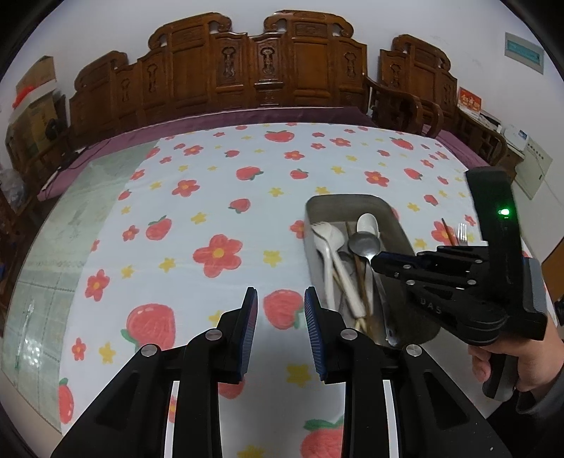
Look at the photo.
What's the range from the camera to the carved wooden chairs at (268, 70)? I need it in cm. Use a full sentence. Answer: The distance from the camera to the carved wooden chairs at (268, 70) is 94.7 centimeters.
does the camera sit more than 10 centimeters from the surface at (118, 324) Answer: Yes.
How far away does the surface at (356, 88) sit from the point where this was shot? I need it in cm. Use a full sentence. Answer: Seen from the camera, the surface at (356, 88) lies at a depth of 101.6 centimeters.
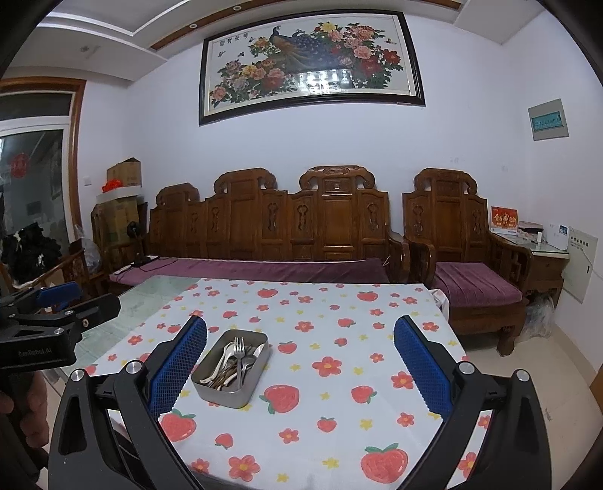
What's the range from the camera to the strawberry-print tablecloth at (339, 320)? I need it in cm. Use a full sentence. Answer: The distance from the camera to the strawberry-print tablecloth at (339, 320) is 69.0 centimeters.
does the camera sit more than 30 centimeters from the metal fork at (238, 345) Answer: Yes.
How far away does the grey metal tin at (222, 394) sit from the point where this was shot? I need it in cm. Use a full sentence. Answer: Seen from the camera, the grey metal tin at (222, 394) lies at a depth of 36.9 centimeters.
